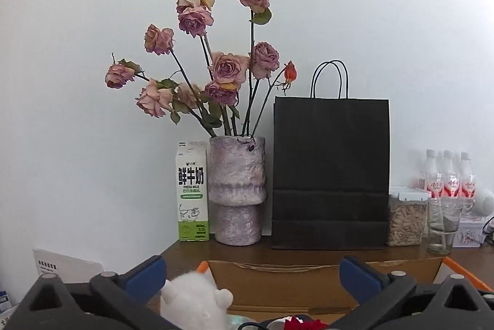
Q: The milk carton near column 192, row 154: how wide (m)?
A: Around 0.07 m across.
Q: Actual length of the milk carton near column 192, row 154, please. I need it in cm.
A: Best guess, 23 cm.
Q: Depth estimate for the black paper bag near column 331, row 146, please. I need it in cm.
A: 55 cm from the camera.
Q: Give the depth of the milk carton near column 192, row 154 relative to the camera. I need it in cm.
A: I'd estimate 61 cm.
